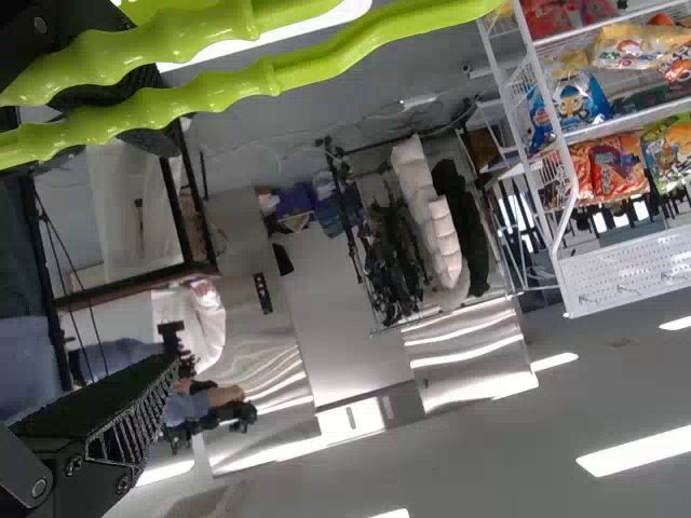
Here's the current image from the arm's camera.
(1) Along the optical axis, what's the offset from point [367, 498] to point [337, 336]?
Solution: Point [337, 336] is 5.3 ft farther back.
